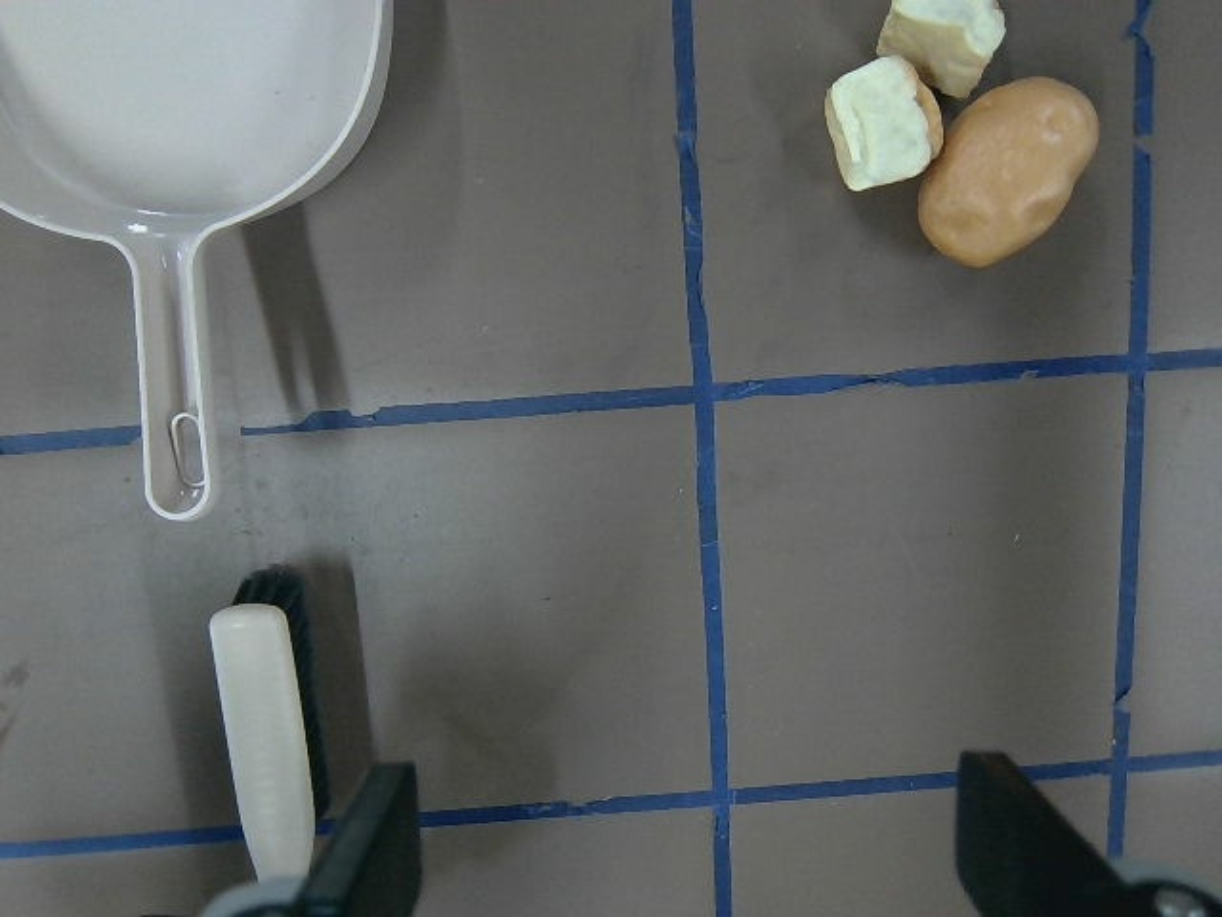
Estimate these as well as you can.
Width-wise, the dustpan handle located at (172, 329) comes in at 2.8 centimetres.
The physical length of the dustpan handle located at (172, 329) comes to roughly 13.2 centimetres.
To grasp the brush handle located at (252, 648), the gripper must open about 3.7 centimetres.
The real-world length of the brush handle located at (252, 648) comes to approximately 14.8 centimetres.
